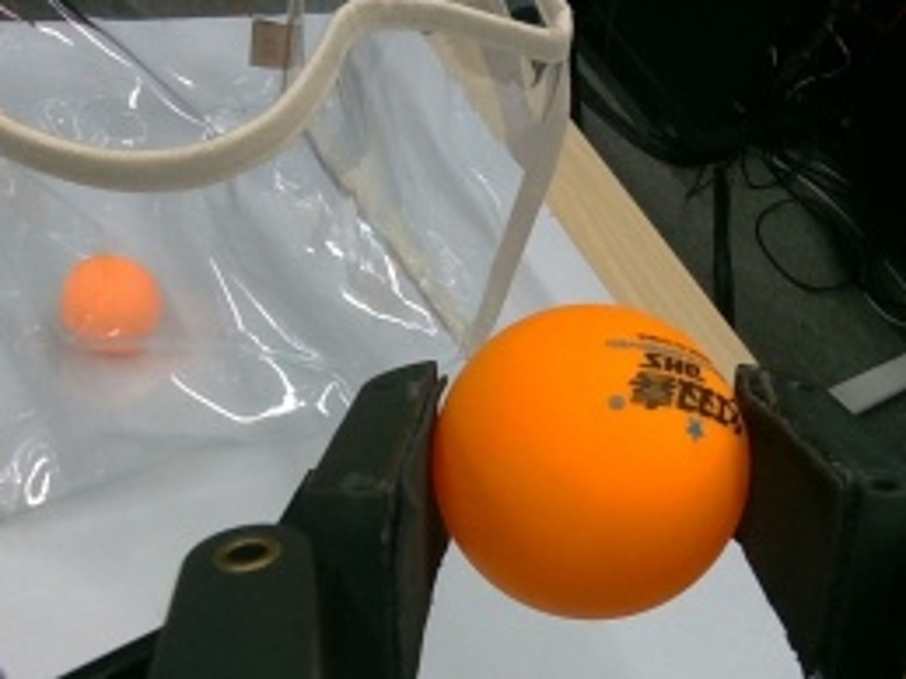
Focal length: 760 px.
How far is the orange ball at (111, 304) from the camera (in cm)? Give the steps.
Physical size ≈ 4.0 cm
Endpoints: (111, 257), (111, 351)
Size in pixels = 351 - 257 = 94 px
Depth = focal length × physical size / size in pixels = 760 × 4.0 / 94 = 32.3 cm
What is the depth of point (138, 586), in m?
0.293
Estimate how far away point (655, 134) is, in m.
1.632
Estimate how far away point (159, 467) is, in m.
0.320
